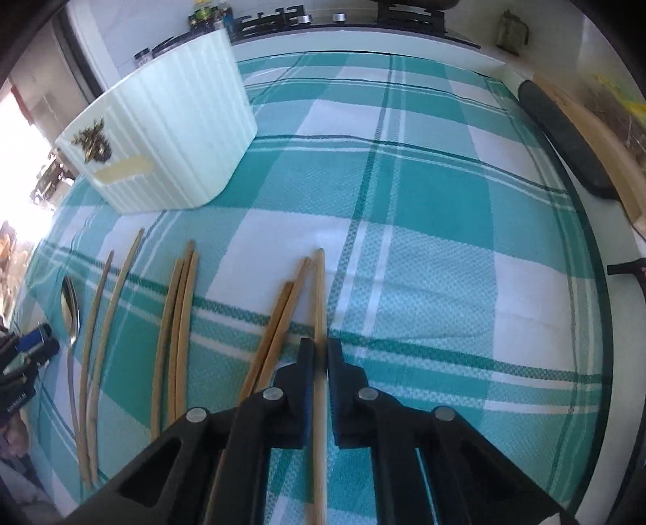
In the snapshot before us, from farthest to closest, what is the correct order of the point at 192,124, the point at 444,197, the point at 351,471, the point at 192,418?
the point at 444,197 > the point at 192,124 > the point at 351,471 > the point at 192,418

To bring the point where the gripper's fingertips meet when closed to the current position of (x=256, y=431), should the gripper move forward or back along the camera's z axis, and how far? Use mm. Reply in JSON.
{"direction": "back", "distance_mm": 74}

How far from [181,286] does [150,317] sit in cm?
3.6

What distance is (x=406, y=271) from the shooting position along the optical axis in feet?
0.453

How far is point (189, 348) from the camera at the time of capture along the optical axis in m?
0.134

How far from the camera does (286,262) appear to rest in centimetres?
15.1

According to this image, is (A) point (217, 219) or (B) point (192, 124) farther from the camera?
(A) point (217, 219)

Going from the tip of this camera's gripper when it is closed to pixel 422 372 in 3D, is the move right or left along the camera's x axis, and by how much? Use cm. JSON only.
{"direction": "right", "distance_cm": 5.2}

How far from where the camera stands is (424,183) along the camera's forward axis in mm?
165

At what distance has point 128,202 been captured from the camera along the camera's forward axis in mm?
179

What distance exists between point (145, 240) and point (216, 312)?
0.111m

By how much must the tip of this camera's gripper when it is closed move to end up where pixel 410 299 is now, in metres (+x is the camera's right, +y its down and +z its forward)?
(0.049, -0.025, 0.002)

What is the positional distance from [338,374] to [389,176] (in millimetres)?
148

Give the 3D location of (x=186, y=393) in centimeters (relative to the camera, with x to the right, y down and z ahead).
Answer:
(-7.9, 6.8, 12.1)

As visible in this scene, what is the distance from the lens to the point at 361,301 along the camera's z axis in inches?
5.28

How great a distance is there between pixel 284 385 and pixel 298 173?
15.8cm

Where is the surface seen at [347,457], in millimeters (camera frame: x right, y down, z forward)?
(14, 89, 100)

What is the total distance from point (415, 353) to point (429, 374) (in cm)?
1.4

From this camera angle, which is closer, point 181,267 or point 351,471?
point 351,471

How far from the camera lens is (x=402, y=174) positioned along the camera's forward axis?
0.171m

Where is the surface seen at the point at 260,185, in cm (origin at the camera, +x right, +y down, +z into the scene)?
(-4.7, -7.5, 18.4)

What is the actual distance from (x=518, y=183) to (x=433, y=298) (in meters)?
0.153

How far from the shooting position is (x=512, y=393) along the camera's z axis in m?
0.097

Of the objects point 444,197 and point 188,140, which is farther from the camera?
point 444,197

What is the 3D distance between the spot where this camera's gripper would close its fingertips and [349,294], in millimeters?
33

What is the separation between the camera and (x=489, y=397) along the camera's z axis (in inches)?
3.94

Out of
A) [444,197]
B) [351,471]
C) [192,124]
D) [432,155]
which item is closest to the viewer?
[351,471]
